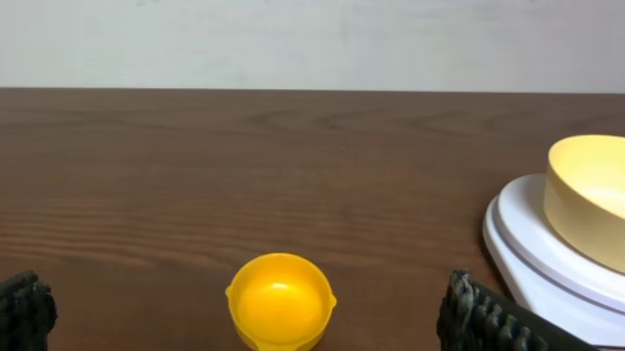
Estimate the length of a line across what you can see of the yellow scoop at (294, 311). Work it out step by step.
Actual span ≈ 6.5 cm
Edge pixels: (240, 333), (332, 296)
Span in the image = √((332 − 240)² + (333 − 296)²) = 99 px
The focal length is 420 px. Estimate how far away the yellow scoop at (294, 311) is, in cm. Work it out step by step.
Depth = focal length × actual span ÷ span in the image = 420 × 6.5 ÷ 99 = 27.6 cm
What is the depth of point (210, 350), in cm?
25.9
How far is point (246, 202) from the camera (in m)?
0.386
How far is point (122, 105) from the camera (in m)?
0.570
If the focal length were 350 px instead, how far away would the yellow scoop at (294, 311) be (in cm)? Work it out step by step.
Depth = focal length × actual span ÷ span in the image = 350 × 6.5 ÷ 99 = 23.0 cm
